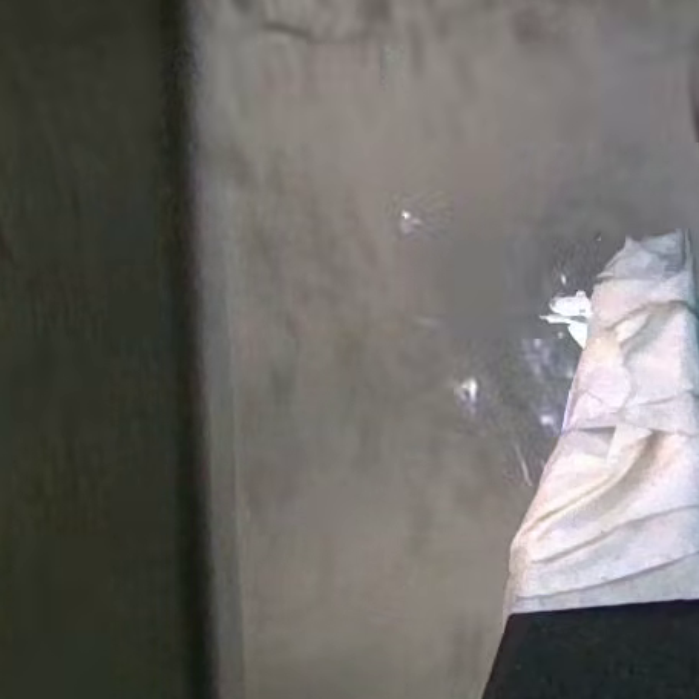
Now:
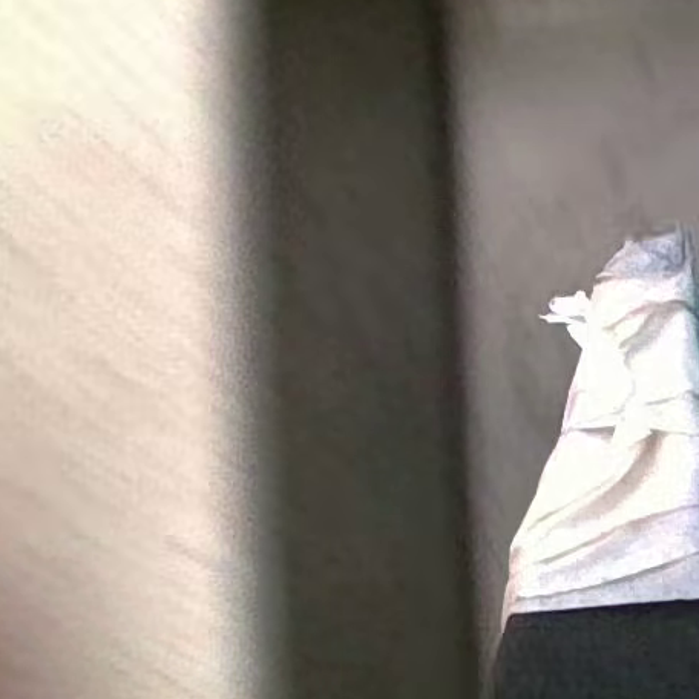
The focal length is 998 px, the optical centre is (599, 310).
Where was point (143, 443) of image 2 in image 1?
out of view
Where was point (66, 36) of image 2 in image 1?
out of view
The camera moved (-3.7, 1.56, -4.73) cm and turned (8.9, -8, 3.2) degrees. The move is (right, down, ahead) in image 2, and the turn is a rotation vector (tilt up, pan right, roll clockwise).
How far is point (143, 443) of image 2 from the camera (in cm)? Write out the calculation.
In image 1: out of view, so can't triangulate
Depth by eye ≈ 19.5 cm
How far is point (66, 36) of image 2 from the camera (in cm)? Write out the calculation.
In image 1: out of view, so can't triangulate
Depth by eye ≈ 20.4 cm
